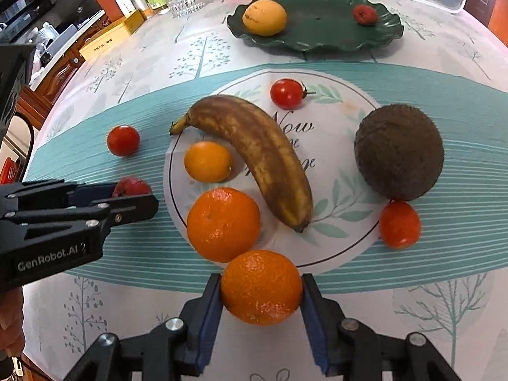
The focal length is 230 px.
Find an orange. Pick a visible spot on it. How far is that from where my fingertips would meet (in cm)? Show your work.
Where the fingertips would meet: at (263, 282), depth ≈ 12.9 cm
Orange: at (261, 287), depth ≈ 9.9 cm
Ahead = object depth − fingertip depth = 9.9 − 12.9 = -3.0 cm
Right of the fingertips ≈ -0.1 cm
Down from the fingertips ≈ -0.6 cm
Total distance = √(ahead² + right² + down²) = √((-3.0)² + (-0.1)² + (-0.6)²) = 3.1 cm
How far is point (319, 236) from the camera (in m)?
0.150
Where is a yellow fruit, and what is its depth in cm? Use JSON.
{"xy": [265, 18], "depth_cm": 19.8}
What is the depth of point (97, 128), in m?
0.247
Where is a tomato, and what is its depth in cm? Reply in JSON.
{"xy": [399, 220], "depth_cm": 12.2}
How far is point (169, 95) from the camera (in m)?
0.231
